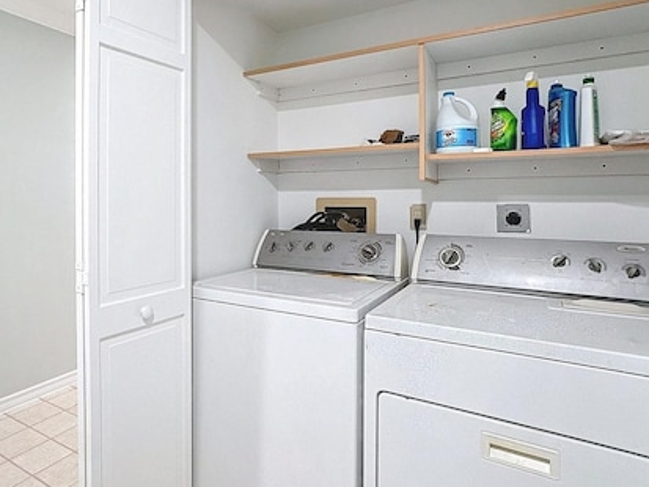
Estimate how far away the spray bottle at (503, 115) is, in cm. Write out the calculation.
Opposite edges: (504, 87), (504, 151)
Actual size ≈ 23.7 cm
Apparent size = 151 − 87 = 64 px
Focal length ≈ 440 px
Distance from the camera = focal length × actual size / apparent size = 440 × 23.7 / 64 = 162.9 cm
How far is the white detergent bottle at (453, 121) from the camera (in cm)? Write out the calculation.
Opposite edges: (453, 91), (453, 151)
Actual size ≈ 23.0 cm
Apparent size = 151 − 91 = 60 px
Distance from the camera = focal length × actual size / apparent size = 440 × 23.0 / 60 = 168.7 cm
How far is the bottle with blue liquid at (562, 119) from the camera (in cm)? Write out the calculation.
Opposite edges: (560, 82), (560, 148)
Actual size ≈ 23.1 cm
Apparent size = 148 − 82 = 66 px
Distance from the camera = focal length × actual size / apparent size = 440 × 23.1 / 66 = 154.0 cm
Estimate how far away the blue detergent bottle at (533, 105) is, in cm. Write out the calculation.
Opposite edges: (533, 72), (533, 149)
Actual size ≈ 28.6 cm
Apparent size = 149 − 72 = 77 px
Distance from the camera = focal length × actual size / apparent size = 440 × 28.6 / 77 = 163.4 cm
